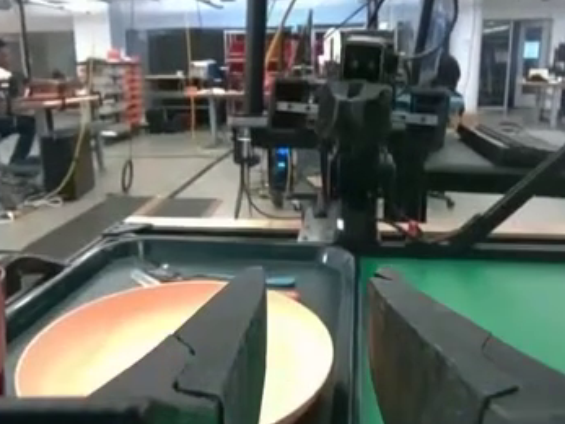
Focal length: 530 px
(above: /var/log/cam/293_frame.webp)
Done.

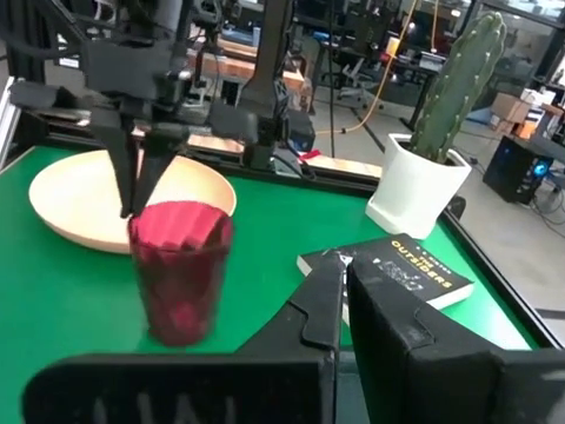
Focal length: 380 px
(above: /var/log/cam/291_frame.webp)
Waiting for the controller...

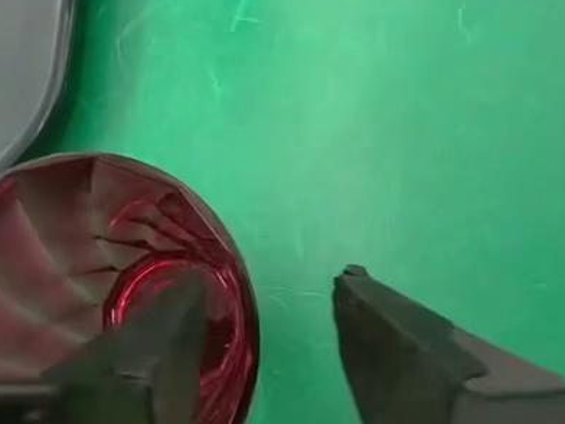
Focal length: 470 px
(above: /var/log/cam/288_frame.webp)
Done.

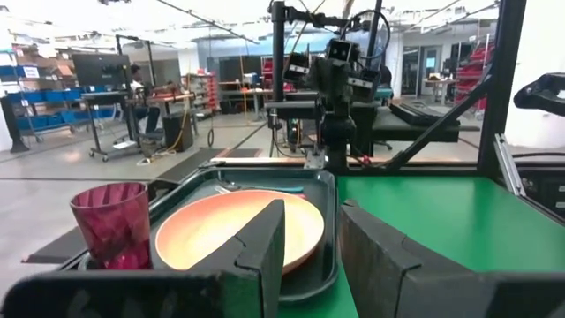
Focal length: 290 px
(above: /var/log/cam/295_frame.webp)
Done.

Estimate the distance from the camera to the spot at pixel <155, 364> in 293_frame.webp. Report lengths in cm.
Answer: 6.4
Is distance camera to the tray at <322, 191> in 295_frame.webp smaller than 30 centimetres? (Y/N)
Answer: N
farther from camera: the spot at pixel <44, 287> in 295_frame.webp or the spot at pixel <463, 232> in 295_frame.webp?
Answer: spot at pixel <463, 232> in 295_frame.webp
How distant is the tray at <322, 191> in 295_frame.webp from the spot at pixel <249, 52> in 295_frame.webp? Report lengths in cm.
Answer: 600.0
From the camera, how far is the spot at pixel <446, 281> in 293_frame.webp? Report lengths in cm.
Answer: 71.8
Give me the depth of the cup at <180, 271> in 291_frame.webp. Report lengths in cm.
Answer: 30.8
